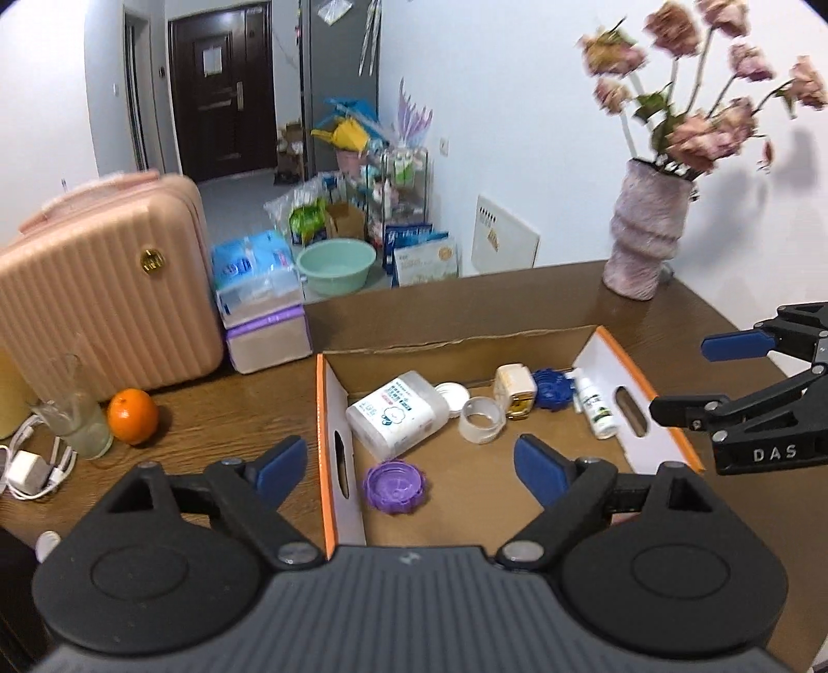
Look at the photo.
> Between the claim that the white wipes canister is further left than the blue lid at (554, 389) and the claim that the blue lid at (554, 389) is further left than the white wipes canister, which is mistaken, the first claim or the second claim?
the second claim
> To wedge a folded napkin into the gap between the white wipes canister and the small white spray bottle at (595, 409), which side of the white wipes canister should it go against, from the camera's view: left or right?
right
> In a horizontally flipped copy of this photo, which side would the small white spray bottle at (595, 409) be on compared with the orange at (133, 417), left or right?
left
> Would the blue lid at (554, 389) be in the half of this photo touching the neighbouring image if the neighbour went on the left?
no
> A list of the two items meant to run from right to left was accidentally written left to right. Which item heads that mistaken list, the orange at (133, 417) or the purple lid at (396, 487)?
the orange
